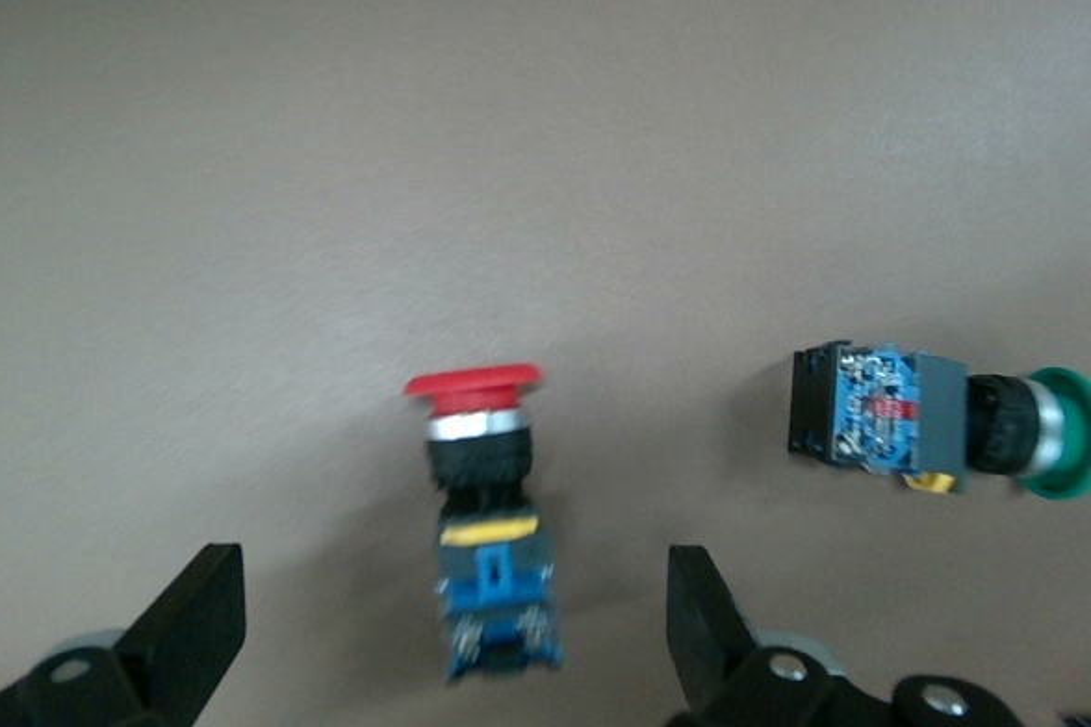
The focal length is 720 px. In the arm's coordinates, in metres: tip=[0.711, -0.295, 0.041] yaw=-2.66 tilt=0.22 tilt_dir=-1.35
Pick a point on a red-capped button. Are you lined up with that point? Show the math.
Red-capped button: at (481, 533)
Spot straight below the gripper: (458, 544)
Gap right in the picture ≈ 0.006 m
Gap up in the picture ≈ 0.003 m
Picture right, in the arm's axes = (cos(yaw), sin(yaw)) = (cos(-2.66), sin(-2.66)) = (-0.886, -0.463)
Picture up, in the arm's axes = (-sin(yaw), cos(yaw)) = (0.463, -0.886)
Move = gap right · picture right + gap up · picture up = 0.006 · (-0.886, -0.463) + 0.003 · (0.463, -0.886) = (-0.004, -0.005) m
Goal = tip + move = (0.711, -0.295) + (-0.004, -0.005) = (0.707, -0.300) m
Length of the move = √((-0.004)² + (-0.005)²) = 0.006 m
Lined up (within 0.02 m)? 0.006 < 0.02, so yes
